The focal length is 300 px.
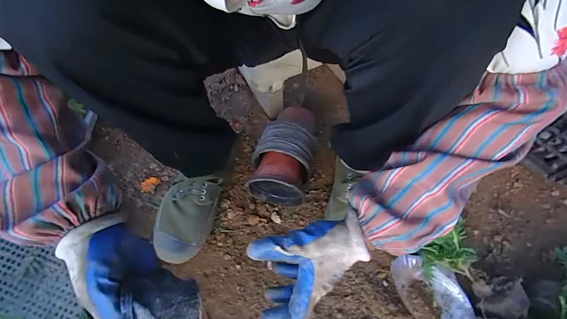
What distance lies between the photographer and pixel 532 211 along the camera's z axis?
1.842 feet

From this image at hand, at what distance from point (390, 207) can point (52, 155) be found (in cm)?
33.9

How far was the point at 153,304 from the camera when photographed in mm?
273

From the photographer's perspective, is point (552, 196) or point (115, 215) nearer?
point (115, 215)

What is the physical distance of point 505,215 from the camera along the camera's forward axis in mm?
549

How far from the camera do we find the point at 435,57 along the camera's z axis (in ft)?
0.830

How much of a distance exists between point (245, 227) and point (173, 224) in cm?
11.9

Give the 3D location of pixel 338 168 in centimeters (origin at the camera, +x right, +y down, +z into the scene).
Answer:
(10.0, 1.6, 53.9)

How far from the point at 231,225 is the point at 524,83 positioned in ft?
1.437

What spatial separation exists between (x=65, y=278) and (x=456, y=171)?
0.560 meters

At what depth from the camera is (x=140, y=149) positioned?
58.0cm

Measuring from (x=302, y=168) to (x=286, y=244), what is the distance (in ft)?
0.678

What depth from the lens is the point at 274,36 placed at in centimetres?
36.6

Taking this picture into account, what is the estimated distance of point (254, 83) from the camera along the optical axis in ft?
1.707

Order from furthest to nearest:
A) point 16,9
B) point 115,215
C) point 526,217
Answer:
point 526,217
point 115,215
point 16,9

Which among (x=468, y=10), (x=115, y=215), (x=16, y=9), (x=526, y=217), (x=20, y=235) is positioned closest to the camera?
(x=16, y=9)

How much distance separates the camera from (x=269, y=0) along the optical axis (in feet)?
0.833

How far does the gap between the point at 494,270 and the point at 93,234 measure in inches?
23.08

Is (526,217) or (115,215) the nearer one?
(115,215)

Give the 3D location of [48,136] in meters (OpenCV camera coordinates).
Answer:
(-0.230, -0.022, 0.291)

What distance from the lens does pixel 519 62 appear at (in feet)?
0.804

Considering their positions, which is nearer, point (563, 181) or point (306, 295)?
point (306, 295)

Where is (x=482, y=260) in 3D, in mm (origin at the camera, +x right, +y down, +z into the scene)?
(341, 174, 508)
